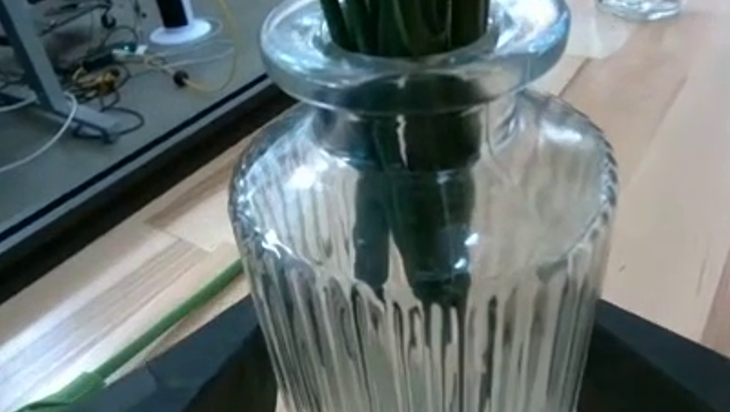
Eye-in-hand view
**Question:** Quick one: depth of pixel (365,217) (centimetres)?
**Answer:** 6 centimeters

**Question:** What distance is pixel (26,51) from the camera at (centimetres)?
**Answer:** 211 centimeters

**Question:** I want to know how far pixel (223,137) is from the camera. (in centimetres)
**Answer:** 31 centimeters

**Question:** How far does pixel (73,123) lie from the point of view of this shot (centimetres)?
**Answer:** 215 centimeters

**Question:** What's the range from the camera to pixel (221,46) (centimetres)?
**Answer:** 268 centimeters

**Question:** What's the distance to pixel (195,6) from the camera position (centimetres)?
**Answer:** 312 centimeters

**Question:** Depth to pixel (161,267), please. (in centimetres)
**Answer:** 24 centimeters

